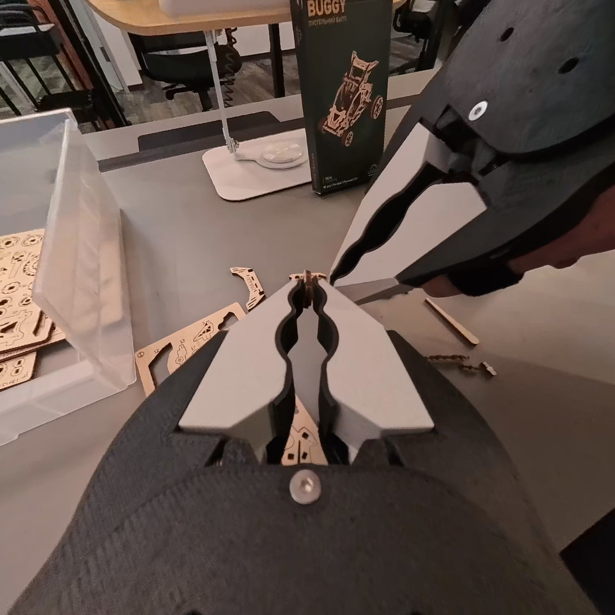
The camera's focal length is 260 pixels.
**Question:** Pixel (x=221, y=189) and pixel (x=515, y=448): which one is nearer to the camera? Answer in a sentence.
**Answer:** I'd say pixel (x=515, y=448).

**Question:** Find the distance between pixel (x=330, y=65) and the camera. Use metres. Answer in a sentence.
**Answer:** The depth is 0.257 m.

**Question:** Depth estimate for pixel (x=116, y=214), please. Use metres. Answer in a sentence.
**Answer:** I'd estimate 0.306 m.

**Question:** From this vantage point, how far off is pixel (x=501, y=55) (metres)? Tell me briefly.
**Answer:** Somewhere near 0.084 m.

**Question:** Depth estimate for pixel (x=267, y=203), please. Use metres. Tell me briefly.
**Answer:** 0.333 m, roughly.

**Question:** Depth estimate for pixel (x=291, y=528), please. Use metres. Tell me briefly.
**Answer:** About 0.044 m.

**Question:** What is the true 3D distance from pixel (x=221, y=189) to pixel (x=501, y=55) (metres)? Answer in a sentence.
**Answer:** The distance is about 0.331 m.

